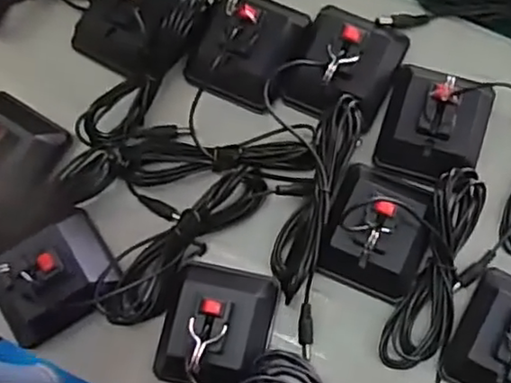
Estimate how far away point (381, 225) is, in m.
0.391
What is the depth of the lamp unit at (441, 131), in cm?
41.8
